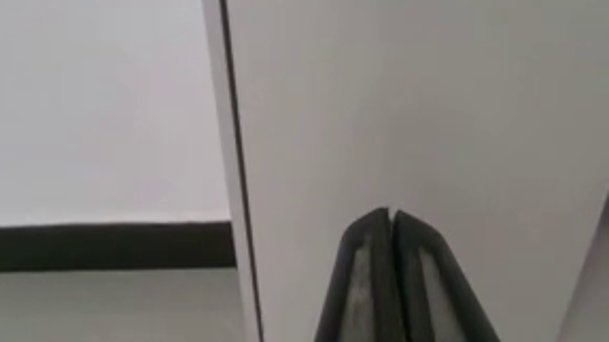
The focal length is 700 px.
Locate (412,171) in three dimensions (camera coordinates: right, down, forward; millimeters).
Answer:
(66, 1, 428)

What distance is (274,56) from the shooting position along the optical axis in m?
0.379

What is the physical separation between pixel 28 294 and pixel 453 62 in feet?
2.016

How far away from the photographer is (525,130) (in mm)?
413

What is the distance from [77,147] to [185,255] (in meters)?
0.172

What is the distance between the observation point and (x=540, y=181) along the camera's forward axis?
0.435m

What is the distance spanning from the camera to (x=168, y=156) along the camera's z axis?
74.9cm

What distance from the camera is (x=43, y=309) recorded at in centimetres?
78.8

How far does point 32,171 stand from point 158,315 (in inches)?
8.02

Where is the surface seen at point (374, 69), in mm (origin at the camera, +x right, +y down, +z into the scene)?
(38, -54, 386)

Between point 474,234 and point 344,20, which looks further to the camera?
point 474,234

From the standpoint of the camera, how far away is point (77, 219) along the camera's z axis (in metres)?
0.797

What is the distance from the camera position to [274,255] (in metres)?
0.466

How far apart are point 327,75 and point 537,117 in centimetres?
12.6

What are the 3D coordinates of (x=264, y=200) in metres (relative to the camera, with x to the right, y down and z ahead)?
(-0.025, 0.019, 0.437)

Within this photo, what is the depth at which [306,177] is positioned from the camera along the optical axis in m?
0.429

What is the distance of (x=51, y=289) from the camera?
2.659 ft

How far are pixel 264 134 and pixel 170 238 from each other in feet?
1.404

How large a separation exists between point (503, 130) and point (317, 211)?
0.407 ft
